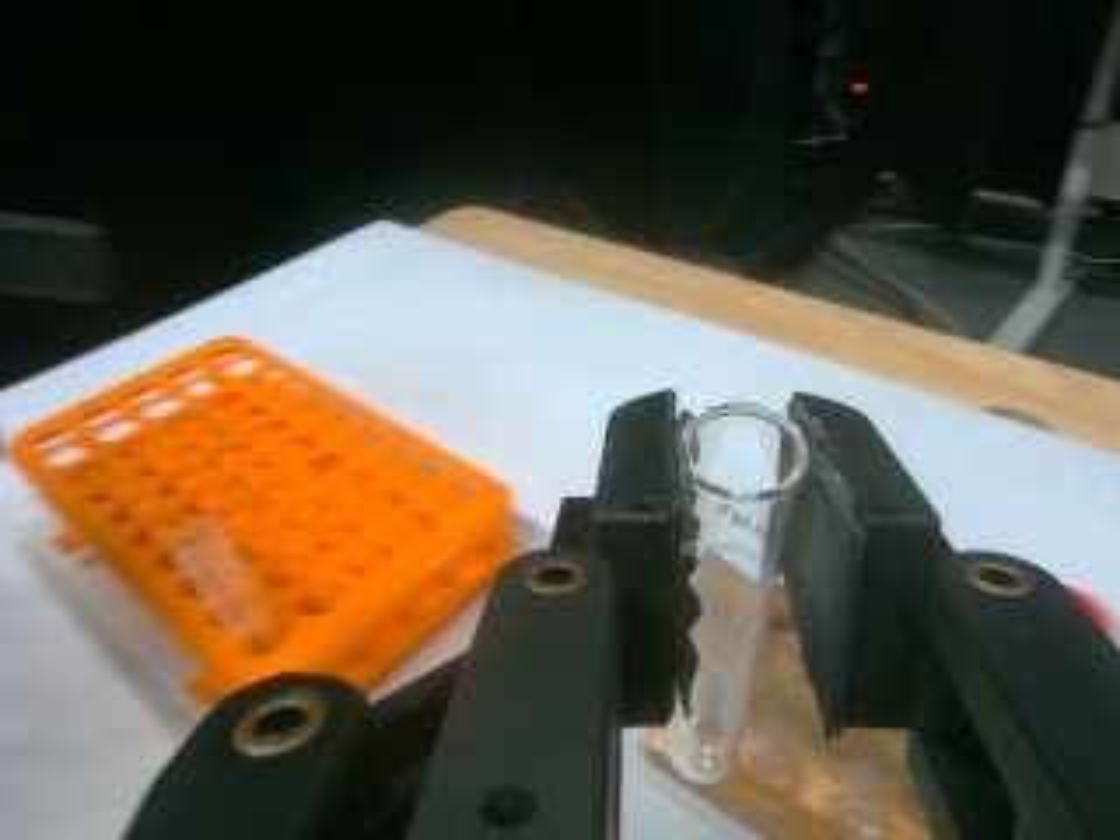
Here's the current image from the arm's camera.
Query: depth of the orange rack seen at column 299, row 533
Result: Around 311 millimeters.
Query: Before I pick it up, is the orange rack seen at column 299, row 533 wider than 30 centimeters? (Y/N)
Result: N.
